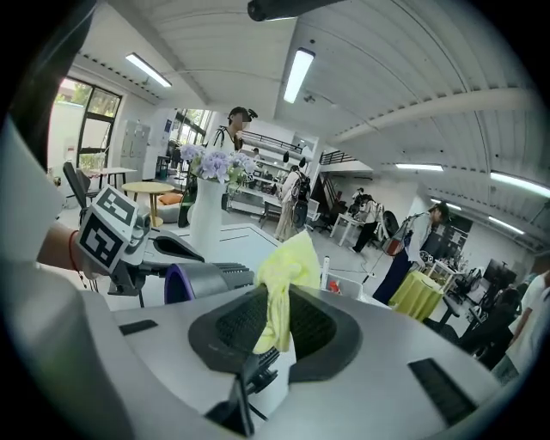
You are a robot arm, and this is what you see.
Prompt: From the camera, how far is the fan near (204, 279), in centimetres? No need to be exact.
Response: Depth: 10 centimetres.

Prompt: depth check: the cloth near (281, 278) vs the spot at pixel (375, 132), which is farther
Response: The more distant is the spot at pixel (375, 132).

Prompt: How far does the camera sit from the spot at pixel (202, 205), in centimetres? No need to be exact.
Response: 30 centimetres or so.

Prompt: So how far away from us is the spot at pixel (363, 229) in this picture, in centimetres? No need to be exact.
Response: 283 centimetres or so.

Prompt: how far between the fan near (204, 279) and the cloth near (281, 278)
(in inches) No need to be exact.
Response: ~3 inches

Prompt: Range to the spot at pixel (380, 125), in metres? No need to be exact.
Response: 1.67 metres.

